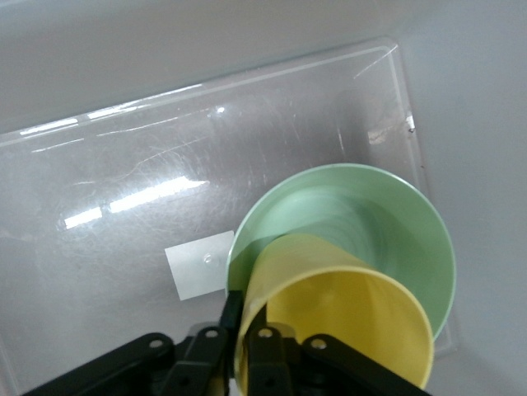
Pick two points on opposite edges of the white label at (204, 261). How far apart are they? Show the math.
True span ~ 3.6 cm
Edges: (198, 239), (213, 291)
Span in the image = sqrt((213 - 198)**2 + (291 - 239)**2) = 54 px
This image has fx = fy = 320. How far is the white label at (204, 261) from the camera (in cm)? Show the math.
Depth = focal length * true span / span in the image = 320 * 3.6 / 54 = 21.3 cm
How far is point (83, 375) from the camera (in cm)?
9.5
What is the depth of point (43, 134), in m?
0.191
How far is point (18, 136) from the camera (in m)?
0.190
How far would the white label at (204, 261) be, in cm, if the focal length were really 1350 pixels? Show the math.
Depth = focal length * true span / span in the image = 1350 * 3.6 / 54 = 90.0 cm
